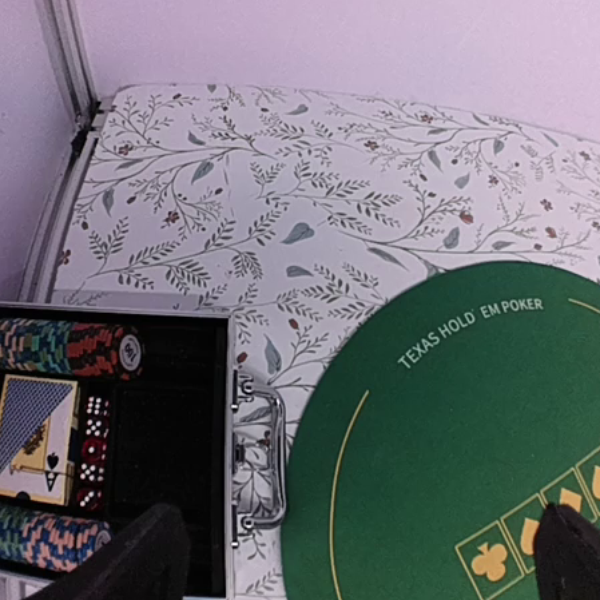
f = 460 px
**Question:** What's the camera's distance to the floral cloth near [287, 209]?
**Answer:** 16.2 inches

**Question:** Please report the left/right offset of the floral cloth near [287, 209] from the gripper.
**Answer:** 2.7 inches left

